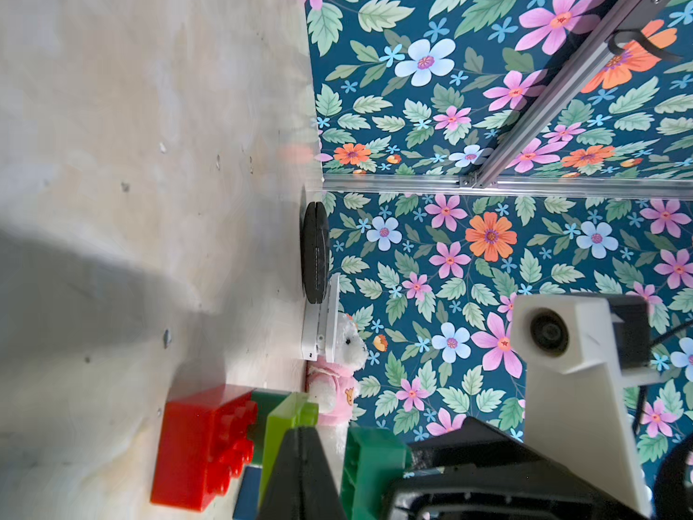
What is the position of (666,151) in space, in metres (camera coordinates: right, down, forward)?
(0.682, -0.220, 0.781)

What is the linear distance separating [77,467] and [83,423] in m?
0.010

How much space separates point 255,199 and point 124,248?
0.432 feet

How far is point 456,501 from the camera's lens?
12.9 cm

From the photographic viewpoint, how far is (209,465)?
10.4 centimetres

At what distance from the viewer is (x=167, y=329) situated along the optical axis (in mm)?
108

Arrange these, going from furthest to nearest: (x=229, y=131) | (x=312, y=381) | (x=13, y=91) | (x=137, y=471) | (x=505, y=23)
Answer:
1. (x=312, y=381)
2. (x=505, y=23)
3. (x=229, y=131)
4. (x=137, y=471)
5. (x=13, y=91)

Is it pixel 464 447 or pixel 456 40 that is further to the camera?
pixel 456 40

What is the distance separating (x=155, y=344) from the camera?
101 millimetres

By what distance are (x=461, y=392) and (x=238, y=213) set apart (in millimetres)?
788

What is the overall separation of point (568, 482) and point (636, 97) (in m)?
0.718

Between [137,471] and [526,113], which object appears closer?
[137,471]

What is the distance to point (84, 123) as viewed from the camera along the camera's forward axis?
0.225ft

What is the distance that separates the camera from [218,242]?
151 mm

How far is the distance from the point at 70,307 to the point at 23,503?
0.039 metres

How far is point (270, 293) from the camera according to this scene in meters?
0.265

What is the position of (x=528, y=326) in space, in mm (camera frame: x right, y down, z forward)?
(88, 31, 167)

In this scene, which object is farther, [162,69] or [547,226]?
[547,226]

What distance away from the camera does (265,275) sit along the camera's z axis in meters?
0.245

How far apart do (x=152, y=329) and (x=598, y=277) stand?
1.047 m

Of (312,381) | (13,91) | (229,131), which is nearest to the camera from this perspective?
(13,91)

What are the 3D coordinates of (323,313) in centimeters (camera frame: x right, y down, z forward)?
(-4.5, 9.1, 56.1)

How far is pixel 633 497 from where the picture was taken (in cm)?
14.8
